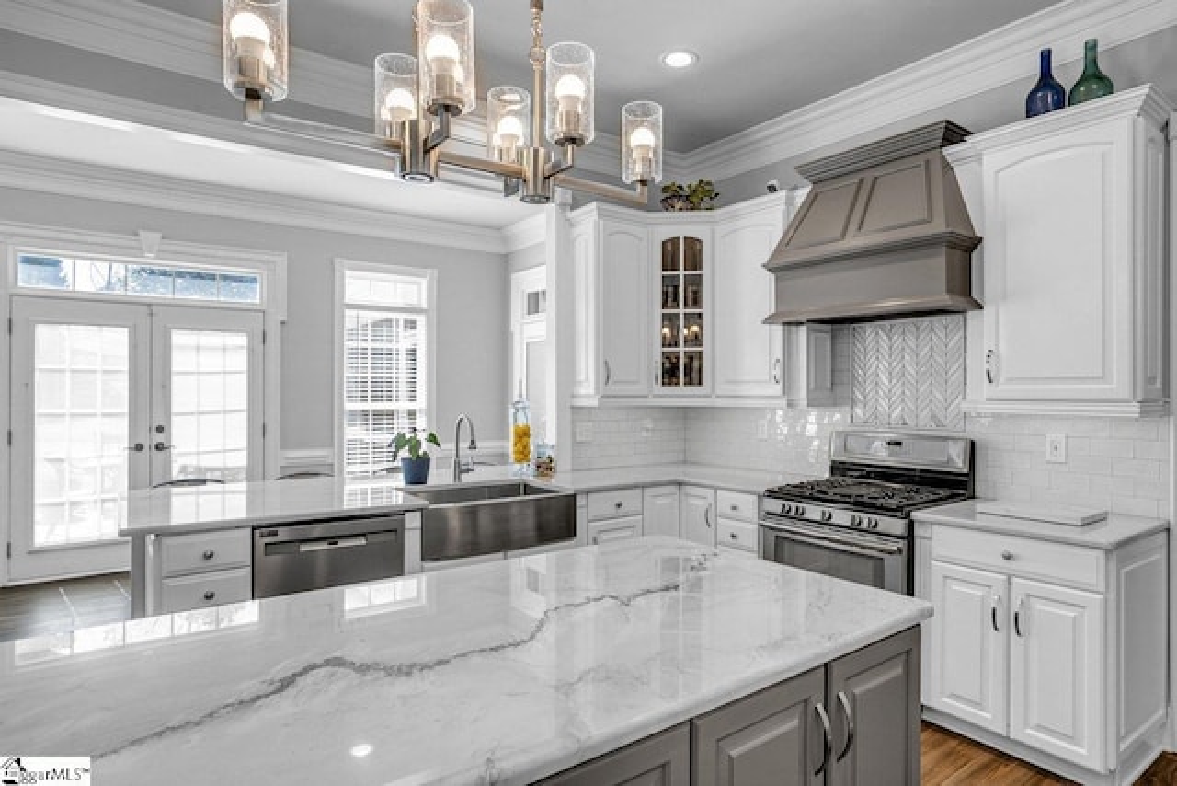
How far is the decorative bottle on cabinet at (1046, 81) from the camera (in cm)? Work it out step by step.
Opposite edges: (1045, 47), (1045, 114)
Physical size ~ 26.8 cm
Size in the image = 114 - 47 = 67 px
Focal length ~ 710 px
Distance from the camera = focal length * physical size / size in the image = 710 * 26.8 / 67 = 284.0 cm
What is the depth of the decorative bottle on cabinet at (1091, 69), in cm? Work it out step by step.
Opposite edges: (1091, 38), (1091, 100)
Physical size ~ 24.1 cm
Size in the image = 100 - 38 = 62 px
Distance from the camera = focal length * physical size / size in the image = 710 * 24.1 / 62 = 276.0 cm
